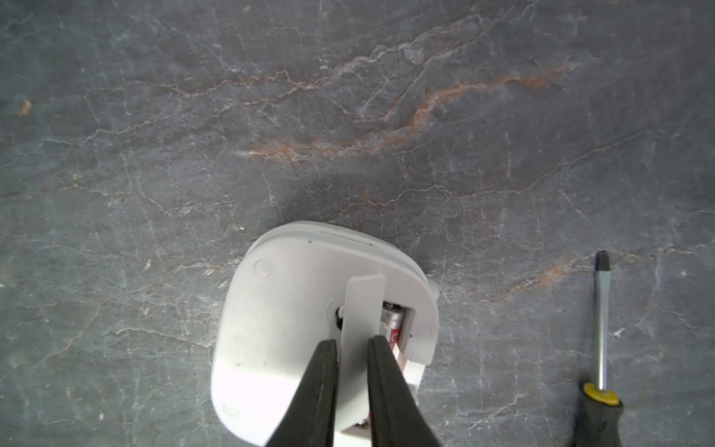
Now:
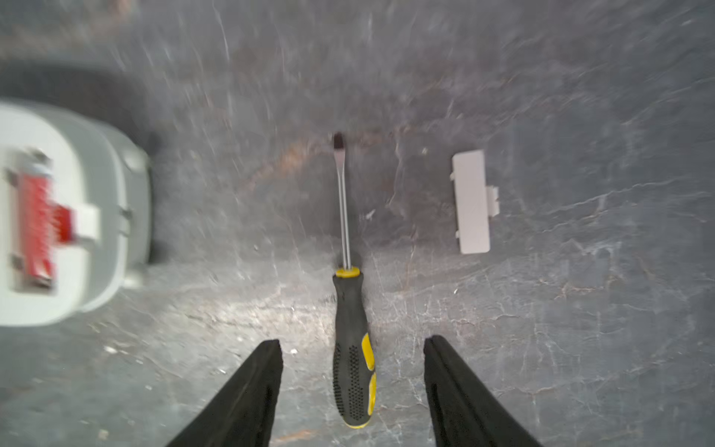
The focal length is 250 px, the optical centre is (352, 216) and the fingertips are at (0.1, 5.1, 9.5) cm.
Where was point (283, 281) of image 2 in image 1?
[521, 391]
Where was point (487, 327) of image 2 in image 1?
out of view
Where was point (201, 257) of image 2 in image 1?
[446, 363]
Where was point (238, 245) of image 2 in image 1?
[484, 354]
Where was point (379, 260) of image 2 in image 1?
[619, 377]
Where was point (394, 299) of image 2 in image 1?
[626, 416]
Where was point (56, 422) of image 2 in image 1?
out of view
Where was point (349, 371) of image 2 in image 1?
out of view
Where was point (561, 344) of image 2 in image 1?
out of view
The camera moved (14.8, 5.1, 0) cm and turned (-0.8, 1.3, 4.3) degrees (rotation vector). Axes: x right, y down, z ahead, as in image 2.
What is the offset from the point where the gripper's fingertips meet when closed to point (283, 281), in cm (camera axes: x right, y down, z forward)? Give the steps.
Same point in image 1: (521, 391)
Lens distortion: small
With the camera's turn undone = (521, 391) rotated by (0.8, -1.3, -4.3) degrees = (523, 371)
Parallax in x = 523 - 283 = 240 px
Pixels from centre = 523 - 352 = 171 px
Depth = (focal length * move right - pixels from centre * move ahead) / parallax = (250 * 14.8 - 171 * 0) / 240 = (3700 - 0) / 240 = 3700 / 240 = 15.4 cm
Right of the camera ~ -4.2 cm
Down from the camera ~ 3.7 cm
From the fingertips = (right, down, depth) - fingertips = (-4.2, 3.7, 15.4) - (0.1, 5.1, 9.5) = (-4.3, -1.4, 5.9) cm
Between the fingers? no
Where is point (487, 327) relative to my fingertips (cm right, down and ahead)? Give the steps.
Same point in image 1: out of view, so can't triangulate
Estimated depth ~ 16.7 cm
Right of the camera ~ 9.0 cm
Down from the camera ~ 6.9 cm
From the fingertips = (right, down, depth) - fingertips = (9.0, 6.9, 16.7) - (0.1, 5.1, 9.5) = (8.9, 1.8, 7.2) cm
Between the fingers? no
